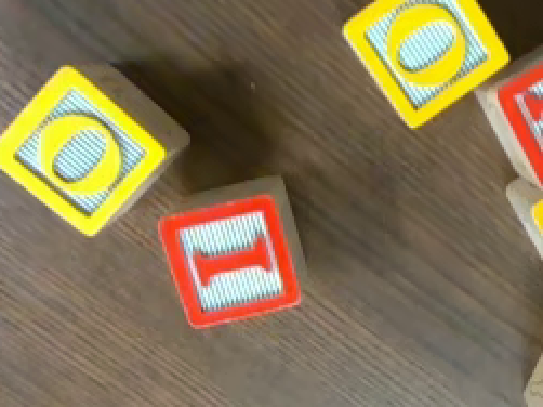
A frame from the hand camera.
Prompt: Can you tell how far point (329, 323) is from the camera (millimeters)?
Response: 215 millimeters.

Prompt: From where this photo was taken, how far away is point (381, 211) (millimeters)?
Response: 206 millimeters.

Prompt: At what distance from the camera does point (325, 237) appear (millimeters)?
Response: 210 millimeters.

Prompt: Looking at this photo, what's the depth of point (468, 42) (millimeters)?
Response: 166 millimeters.

